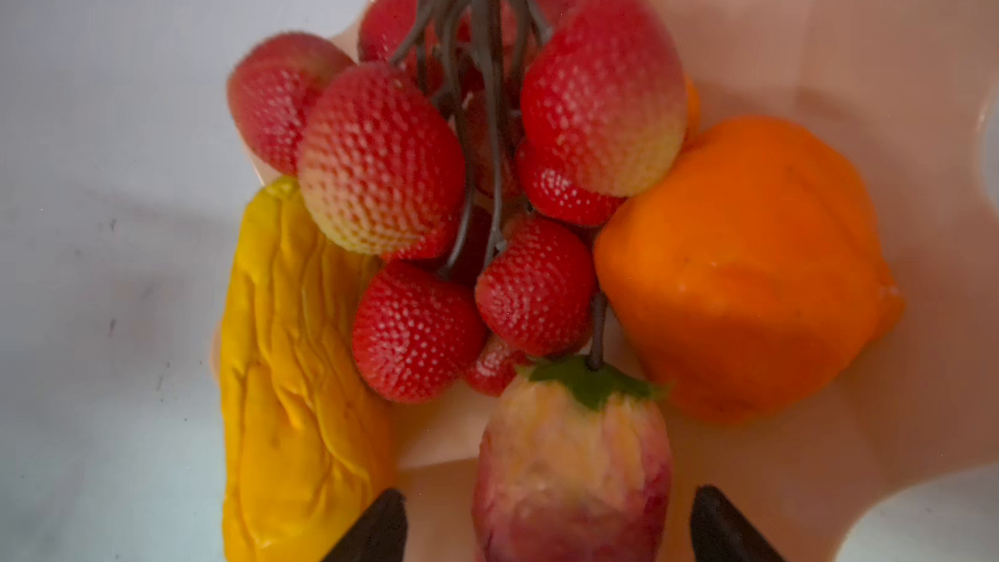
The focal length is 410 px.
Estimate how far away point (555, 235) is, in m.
0.120
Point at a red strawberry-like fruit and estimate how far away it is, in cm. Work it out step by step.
Position in the image: (276, 83)
Edge pixels: (250, 148), (310, 34)
Size in the image = sqrt((310 - 250)**2 + (148 - 34)**2) = 129 px
Real size ~ 3.2 cm
Depth = focal length * real size / size in the image = 410 * 3.2 / 129 = 10.2 cm
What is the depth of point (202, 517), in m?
0.223
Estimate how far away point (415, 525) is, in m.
0.137
